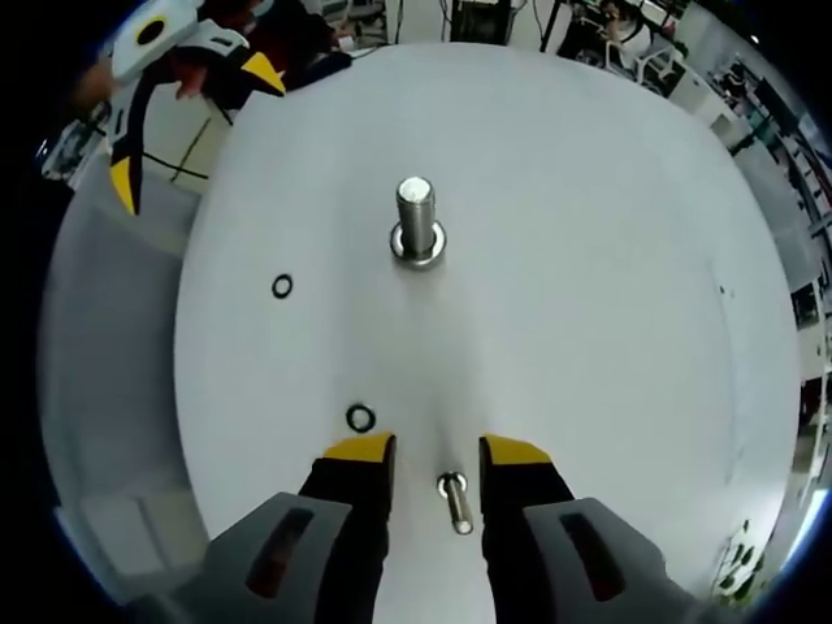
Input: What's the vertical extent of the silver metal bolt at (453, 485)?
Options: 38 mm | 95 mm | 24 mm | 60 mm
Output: 60 mm
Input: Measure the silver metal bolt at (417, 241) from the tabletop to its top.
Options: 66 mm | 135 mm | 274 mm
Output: 66 mm
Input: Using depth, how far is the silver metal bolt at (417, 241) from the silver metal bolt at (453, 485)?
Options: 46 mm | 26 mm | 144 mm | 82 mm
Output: 144 mm
